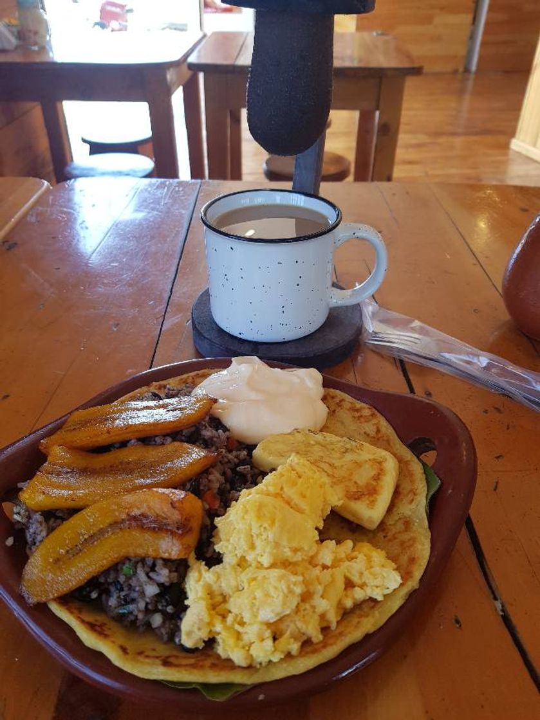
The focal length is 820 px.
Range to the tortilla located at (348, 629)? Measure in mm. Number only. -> 378
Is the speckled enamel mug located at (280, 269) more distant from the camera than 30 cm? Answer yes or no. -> yes
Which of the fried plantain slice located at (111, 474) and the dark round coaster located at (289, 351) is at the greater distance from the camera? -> dark round coaster
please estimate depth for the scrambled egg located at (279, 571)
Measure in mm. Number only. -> 386
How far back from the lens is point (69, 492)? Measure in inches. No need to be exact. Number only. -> 16
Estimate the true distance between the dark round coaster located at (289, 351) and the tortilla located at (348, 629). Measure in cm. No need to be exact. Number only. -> 23
